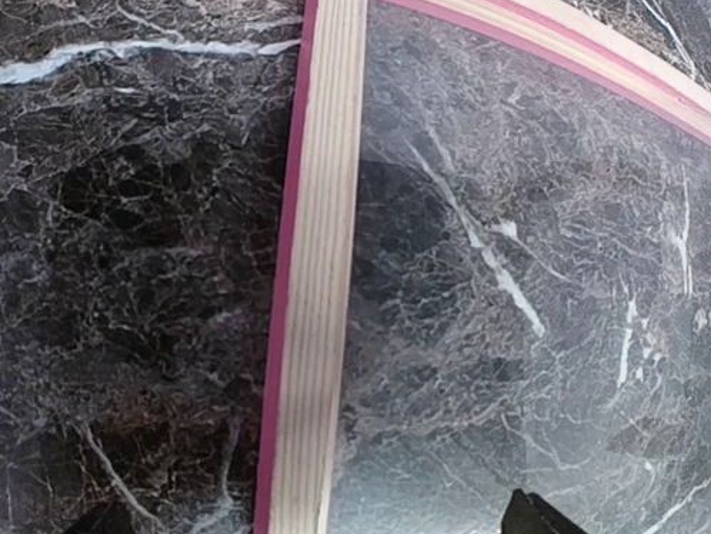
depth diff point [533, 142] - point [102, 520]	10.7 centimeters
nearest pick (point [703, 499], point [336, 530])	point [336, 530]
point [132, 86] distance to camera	13.1 centimeters
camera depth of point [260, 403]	13.6 centimeters
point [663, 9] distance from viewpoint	24.4 centimeters
